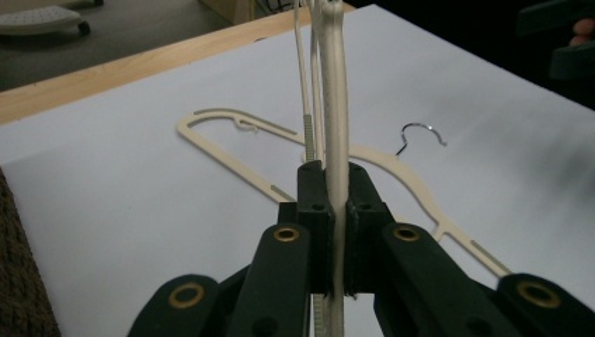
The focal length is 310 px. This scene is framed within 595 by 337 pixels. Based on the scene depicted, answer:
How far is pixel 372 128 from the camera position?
14.29 inches

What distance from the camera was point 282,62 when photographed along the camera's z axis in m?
0.438

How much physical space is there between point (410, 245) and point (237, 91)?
1.153 ft

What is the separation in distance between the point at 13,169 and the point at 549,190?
21.21 inches

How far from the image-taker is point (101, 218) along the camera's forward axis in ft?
0.856

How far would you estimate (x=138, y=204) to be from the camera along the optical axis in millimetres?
272

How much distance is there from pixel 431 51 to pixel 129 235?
1.637ft

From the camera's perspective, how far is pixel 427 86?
0.430m

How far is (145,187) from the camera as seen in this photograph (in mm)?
285

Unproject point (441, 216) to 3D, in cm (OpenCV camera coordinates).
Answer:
(13.6, 4.6, 28.8)

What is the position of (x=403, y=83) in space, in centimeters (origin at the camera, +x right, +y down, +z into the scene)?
(15.0, -12.1, 43.1)

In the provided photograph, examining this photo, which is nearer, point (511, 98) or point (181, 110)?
point (181, 110)

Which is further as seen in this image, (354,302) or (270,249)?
(354,302)

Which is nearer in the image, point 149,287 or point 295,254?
point 295,254

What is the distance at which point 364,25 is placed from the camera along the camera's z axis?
1.757 ft

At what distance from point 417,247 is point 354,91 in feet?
1.190

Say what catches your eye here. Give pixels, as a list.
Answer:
- cream hanger (336, 106)

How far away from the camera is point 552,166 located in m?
0.346
